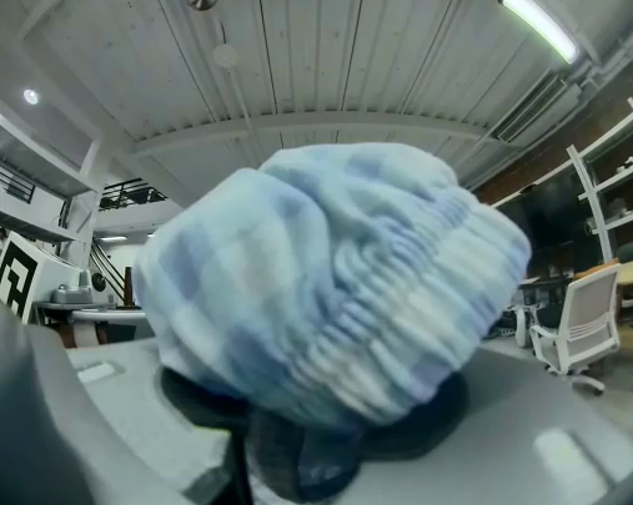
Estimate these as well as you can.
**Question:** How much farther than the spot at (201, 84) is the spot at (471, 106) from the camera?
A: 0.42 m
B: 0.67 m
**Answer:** A

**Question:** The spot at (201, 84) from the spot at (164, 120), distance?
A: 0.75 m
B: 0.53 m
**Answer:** A

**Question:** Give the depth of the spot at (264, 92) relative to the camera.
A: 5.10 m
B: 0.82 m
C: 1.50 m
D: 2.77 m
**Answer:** C

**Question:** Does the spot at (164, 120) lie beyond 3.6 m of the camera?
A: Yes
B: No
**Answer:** B

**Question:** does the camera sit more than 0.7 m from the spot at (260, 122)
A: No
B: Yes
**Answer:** B

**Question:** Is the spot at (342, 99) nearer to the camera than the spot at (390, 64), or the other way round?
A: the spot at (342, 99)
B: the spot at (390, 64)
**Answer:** B

